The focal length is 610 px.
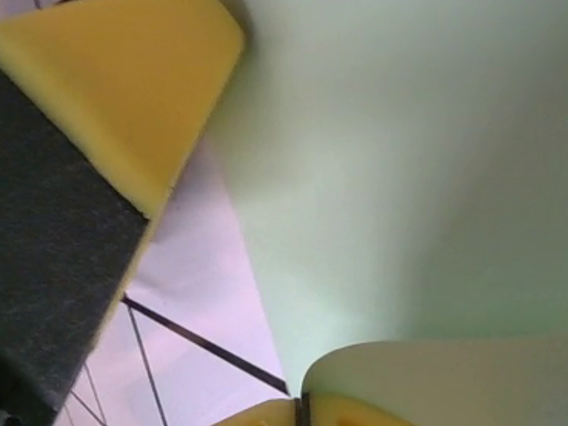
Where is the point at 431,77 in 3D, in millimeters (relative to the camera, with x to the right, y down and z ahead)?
(20, -18, 81)

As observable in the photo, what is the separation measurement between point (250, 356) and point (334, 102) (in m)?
0.080

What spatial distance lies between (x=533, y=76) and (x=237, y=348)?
0.363 ft

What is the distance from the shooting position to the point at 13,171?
0.084m

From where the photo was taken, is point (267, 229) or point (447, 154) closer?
point (447, 154)

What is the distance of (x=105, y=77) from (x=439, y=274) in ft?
0.187

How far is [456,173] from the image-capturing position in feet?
0.271

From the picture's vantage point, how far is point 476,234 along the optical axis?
8.4 centimetres

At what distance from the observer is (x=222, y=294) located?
15.5cm

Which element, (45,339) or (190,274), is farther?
(190,274)

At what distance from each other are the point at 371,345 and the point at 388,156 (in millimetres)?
32

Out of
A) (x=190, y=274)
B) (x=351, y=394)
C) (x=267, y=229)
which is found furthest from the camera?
(x=190, y=274)

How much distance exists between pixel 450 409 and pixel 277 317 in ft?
0.180

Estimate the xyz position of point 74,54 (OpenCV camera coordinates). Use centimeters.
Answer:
(-2.9, -2.2, 8.5)

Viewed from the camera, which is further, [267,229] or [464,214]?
[267,229]

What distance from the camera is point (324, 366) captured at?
0.098m

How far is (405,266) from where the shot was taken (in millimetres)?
97

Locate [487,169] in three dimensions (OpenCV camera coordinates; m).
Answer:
(0.026, -0.006, 0.079)

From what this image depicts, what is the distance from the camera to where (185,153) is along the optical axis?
0.301 feet

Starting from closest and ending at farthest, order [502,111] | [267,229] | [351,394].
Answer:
[502,111] < [351,394] < [267,229]

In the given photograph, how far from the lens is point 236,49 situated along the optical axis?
0.104 m

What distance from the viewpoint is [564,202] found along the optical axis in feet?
0.234

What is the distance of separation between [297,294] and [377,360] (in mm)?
34
